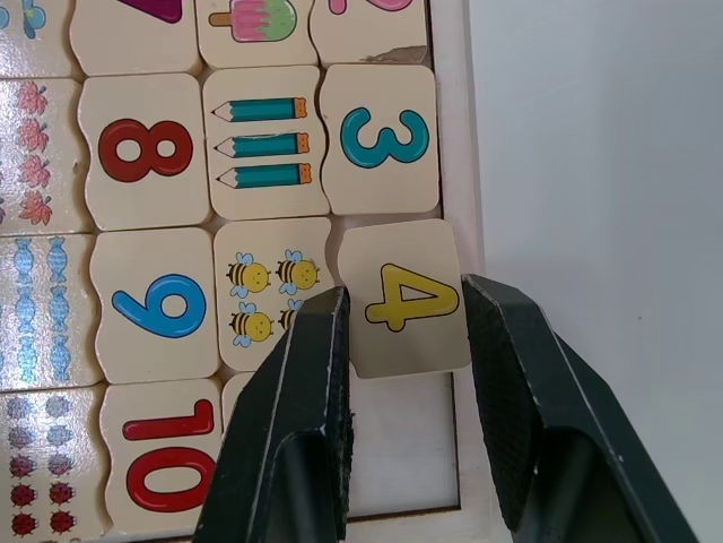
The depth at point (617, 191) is 111mm.
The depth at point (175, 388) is 104mm.
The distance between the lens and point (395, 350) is 98mm.
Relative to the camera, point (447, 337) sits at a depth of 98mm.
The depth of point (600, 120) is 110mm.
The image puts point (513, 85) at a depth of 108mm.
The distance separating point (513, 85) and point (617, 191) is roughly 38mm.
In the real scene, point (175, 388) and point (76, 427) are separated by 25mm, point to point.
